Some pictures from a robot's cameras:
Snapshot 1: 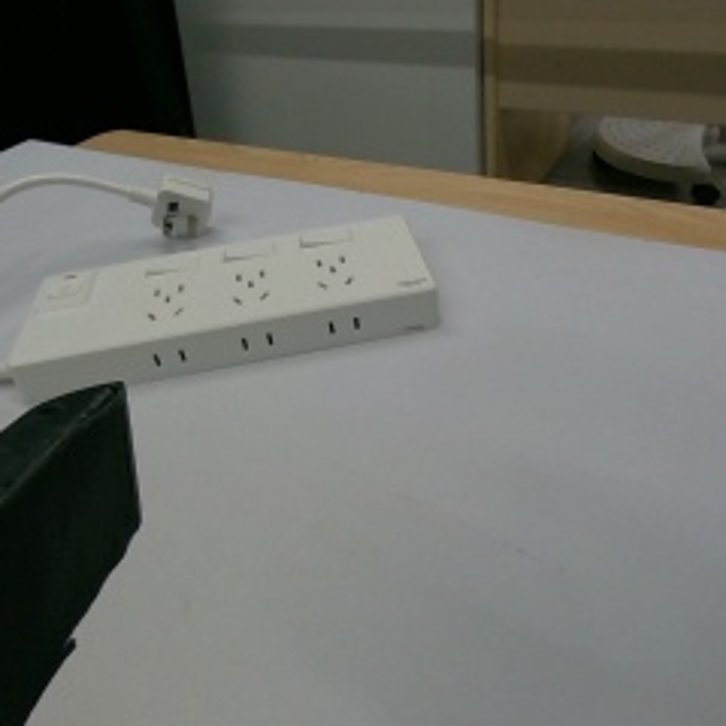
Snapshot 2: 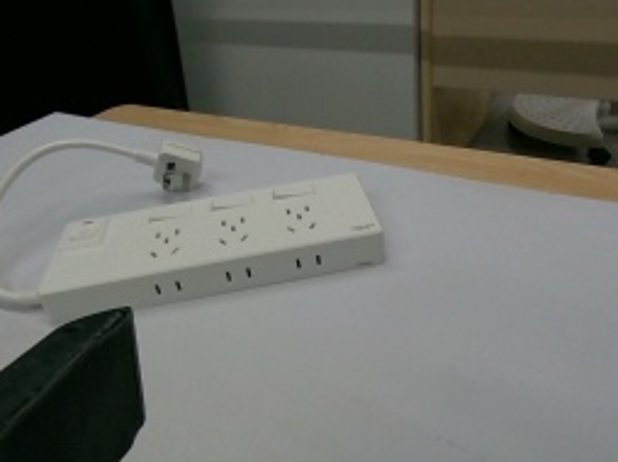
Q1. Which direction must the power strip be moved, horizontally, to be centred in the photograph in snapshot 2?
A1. right

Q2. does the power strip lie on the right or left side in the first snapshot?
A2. left

